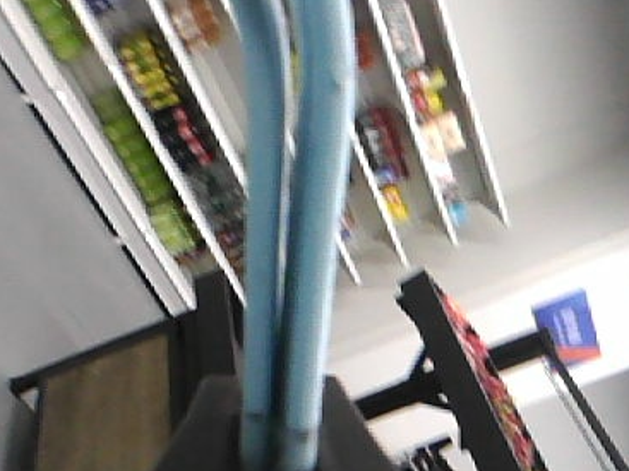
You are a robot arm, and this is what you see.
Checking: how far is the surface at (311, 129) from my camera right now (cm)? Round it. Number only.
8

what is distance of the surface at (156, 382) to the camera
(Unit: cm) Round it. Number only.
236

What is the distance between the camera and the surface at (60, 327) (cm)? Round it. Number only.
312

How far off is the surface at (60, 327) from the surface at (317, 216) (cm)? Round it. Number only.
320

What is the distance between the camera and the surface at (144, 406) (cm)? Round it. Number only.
230

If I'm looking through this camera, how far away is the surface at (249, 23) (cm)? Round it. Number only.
9

